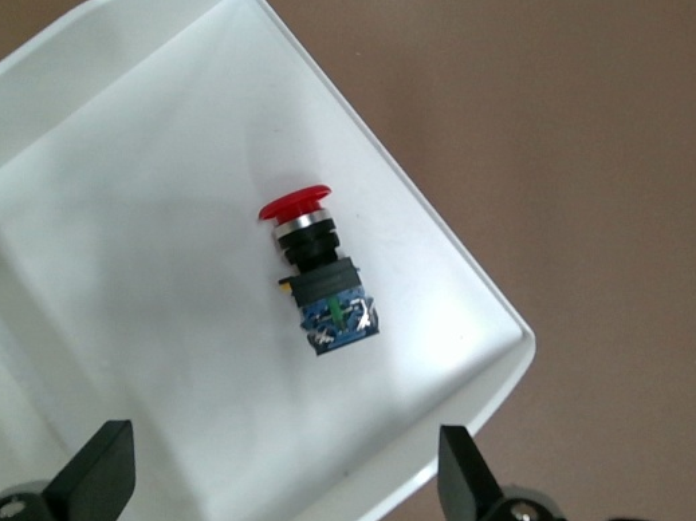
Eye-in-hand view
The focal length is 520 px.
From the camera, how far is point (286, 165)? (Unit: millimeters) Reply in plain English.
Looking through the camera, point (286, 165) is about 282 mm away.
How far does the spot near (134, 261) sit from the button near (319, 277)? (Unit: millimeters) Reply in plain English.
The actual distance between the button near (319, 277) and the spot near (134, 261) is close to 108 mm.
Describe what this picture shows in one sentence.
A push-button switch with a red mushroom-shaped top lies in a white tray on a brown surface, with two black gripper jaws at the bottom edge.
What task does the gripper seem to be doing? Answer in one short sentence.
It seems to be getting ready to pick up the push-button switch from the white tray.
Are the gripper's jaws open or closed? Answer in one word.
Open
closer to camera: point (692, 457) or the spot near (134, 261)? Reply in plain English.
From the camera's viewpoint, the closer of point (692, 457) and the spot near (134, 261) is the spot near (134, 261).
